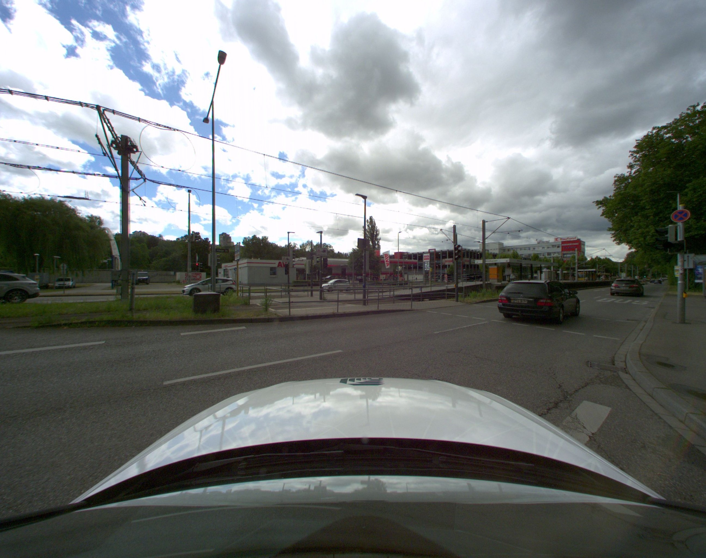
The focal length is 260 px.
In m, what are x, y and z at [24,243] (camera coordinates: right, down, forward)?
(-50.77, -5.10, 40.28)

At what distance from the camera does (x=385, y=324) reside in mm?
8375

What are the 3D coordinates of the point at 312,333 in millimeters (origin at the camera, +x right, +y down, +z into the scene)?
(-1197, 1460, 6923)

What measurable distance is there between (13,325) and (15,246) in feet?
172

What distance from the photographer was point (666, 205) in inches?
1170

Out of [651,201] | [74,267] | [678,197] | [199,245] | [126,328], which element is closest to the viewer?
[126,328]

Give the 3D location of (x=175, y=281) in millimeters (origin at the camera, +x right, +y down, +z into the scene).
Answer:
(-42592, 884, 61646)

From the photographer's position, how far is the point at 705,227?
26309mm

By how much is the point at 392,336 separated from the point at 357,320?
2.23 meters

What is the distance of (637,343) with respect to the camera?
5785 mm

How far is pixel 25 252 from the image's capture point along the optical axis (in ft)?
139

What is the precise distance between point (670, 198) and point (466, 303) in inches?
1343

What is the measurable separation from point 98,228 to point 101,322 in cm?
5289

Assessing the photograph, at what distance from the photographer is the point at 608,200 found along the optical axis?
37253 mm

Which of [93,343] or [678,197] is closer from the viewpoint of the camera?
[93,343]

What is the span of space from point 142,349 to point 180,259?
8854 cm

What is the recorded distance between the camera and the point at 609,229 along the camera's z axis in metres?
38.1

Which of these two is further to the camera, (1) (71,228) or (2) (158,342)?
(1) (71,228)

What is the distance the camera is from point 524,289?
9.61m

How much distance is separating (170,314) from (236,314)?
6.41 ft

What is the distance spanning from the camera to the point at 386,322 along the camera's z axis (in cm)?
862

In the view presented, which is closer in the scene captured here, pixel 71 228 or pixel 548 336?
pixel 548 336

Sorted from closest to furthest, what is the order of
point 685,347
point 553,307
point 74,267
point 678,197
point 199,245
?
point 685,347 < point 553,307 < point 678,197 < point 74,267 < point 199,245
